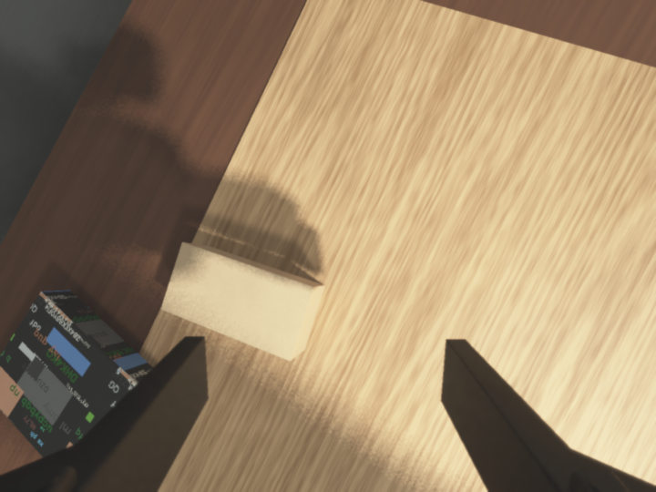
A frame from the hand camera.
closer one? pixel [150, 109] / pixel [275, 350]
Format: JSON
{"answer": "pixel [275, 350]"}
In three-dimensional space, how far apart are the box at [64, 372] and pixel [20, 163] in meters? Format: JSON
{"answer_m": 0.498}
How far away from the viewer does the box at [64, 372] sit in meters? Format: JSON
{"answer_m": 0.203}
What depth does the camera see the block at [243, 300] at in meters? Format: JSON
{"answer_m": 0.177}
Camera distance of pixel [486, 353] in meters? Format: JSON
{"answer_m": 0.175}
